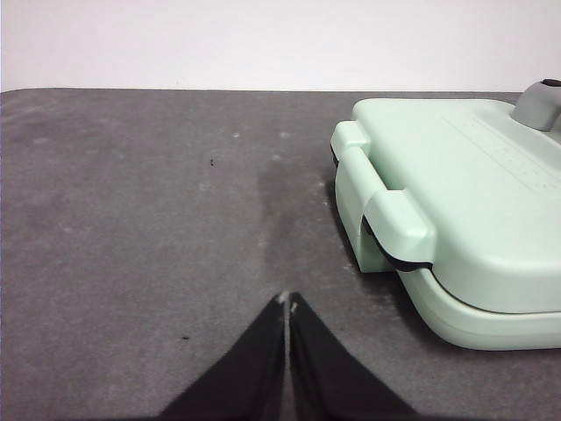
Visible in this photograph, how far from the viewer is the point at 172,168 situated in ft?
1.442

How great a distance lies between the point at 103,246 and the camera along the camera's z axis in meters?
0.324

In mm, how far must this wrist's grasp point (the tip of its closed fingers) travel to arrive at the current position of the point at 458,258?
119

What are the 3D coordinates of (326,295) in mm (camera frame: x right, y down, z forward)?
(28, 61, 287)

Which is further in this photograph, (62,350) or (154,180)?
(154,180)

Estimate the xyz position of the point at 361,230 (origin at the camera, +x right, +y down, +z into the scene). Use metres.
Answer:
(0.053, 0.014, 0.283)

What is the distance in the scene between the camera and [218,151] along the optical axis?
0.481 metres

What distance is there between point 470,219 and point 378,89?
55.4cm

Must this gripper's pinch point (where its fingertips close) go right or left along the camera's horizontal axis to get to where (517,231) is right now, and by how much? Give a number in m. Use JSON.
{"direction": "right", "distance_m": 0.121}

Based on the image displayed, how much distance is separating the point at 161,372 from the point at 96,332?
0.055m

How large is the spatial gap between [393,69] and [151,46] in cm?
41.0

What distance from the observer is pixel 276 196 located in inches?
15.63

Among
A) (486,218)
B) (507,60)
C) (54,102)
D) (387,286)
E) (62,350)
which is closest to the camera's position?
(486,218)

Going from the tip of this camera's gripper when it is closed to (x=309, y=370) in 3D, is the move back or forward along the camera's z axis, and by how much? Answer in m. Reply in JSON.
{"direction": "back", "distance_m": 0.043}

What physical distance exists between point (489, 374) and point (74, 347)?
24.9 cm

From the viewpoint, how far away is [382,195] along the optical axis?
0.254 metres

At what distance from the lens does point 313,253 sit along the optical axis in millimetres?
325

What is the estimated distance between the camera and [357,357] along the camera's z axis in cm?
24.4

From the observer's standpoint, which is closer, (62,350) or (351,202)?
(62,350)

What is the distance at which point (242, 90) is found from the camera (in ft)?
2.260

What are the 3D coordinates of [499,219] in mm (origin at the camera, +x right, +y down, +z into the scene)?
(116, 5, 219)

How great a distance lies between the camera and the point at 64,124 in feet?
1.756

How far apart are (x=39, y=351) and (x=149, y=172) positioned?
0.228 m

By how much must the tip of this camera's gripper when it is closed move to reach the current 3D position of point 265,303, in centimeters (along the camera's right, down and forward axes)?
(-1.6, 3.5, 15.5)

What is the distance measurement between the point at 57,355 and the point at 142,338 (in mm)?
48

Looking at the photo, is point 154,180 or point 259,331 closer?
point 259,331

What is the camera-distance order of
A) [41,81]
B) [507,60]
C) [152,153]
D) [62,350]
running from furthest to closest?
[507,60]
[41,81]
[152,153]
[62,350]
